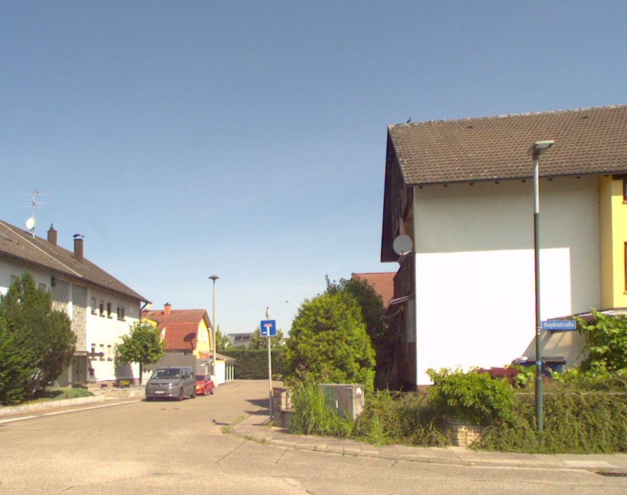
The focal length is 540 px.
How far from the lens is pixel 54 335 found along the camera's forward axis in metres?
20.3

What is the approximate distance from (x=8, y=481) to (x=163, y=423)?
864 centimetres

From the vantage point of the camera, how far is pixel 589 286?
17141 millimetres

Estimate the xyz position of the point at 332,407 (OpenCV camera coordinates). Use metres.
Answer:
(0.38, 3.48, 11.69)

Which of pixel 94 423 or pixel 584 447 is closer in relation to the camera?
pixel 584 447

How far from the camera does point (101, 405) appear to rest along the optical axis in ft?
74.3

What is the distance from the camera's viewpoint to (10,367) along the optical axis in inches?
701

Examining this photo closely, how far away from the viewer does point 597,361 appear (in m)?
14.1

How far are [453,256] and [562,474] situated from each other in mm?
10296

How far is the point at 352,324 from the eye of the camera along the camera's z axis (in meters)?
17.7

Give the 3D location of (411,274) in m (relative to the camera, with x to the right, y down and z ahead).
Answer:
(2.94, 0.92, 17.83)

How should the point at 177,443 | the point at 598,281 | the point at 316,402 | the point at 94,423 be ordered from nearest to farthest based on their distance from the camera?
the point at 177,443 < the point at 316,402 < the point at 94,423 < the point at 598,281

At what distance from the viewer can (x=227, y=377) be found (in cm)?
6133

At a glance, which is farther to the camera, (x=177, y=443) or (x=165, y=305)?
(x=165, y=305)

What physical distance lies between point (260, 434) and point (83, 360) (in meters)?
22.2

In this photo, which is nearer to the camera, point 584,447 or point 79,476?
point 79,476

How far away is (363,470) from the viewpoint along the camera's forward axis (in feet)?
25.2

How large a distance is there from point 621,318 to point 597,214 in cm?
409

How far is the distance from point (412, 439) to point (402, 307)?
29.1 ft

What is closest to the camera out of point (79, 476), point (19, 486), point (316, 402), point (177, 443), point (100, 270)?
point (19, 486)

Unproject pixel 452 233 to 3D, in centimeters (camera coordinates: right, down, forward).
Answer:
(409, -28, 1773)

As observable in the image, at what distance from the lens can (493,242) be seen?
1760cm

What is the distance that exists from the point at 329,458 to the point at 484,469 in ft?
7.64
